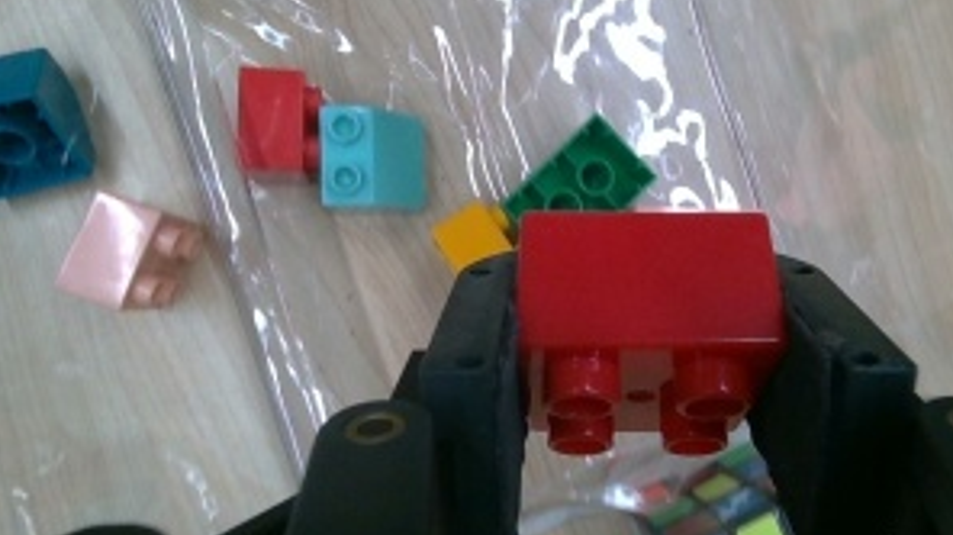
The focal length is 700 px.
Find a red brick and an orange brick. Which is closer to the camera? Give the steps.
Red brick: pixel (645, 304), depth ≈ 8.8 cm
Orange brick: pixel (468, 236), depth ≈ 22.5 cm
Compare the depths: 8.8 < 22.5
Answer: red brick
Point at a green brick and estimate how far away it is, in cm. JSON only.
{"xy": [584, 172], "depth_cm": 24.5}
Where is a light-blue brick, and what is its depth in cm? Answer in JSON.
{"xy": [371, 156], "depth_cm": 21.8}
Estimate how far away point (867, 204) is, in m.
0.292
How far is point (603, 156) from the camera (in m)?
0.245
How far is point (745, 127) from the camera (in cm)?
28.0
